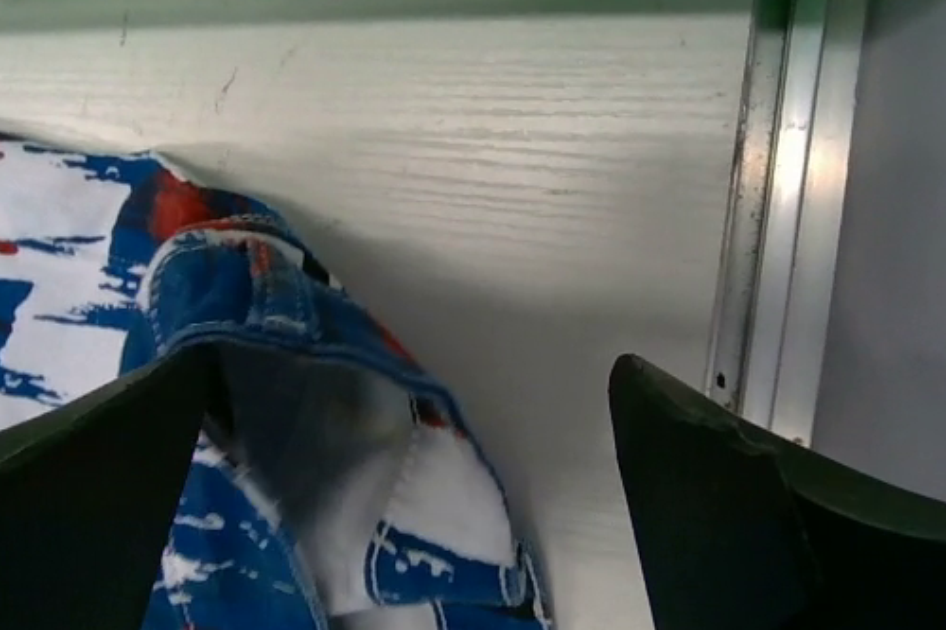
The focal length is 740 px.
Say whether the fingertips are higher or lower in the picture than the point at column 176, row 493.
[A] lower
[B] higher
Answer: B
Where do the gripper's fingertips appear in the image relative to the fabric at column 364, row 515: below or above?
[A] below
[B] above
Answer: B
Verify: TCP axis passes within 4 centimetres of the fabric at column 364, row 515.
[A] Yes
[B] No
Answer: B
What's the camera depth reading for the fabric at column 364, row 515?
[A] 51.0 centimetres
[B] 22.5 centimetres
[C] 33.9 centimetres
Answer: B
